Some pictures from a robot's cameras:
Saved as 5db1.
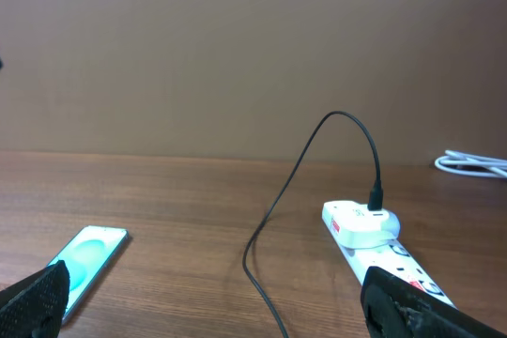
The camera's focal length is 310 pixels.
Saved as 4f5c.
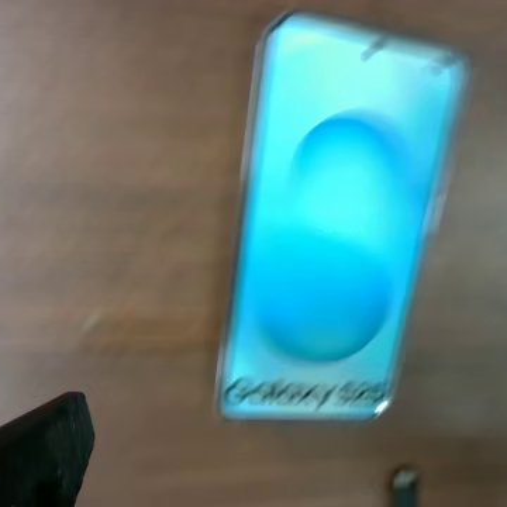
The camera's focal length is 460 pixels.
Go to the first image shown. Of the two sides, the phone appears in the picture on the left.
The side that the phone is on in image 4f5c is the right.
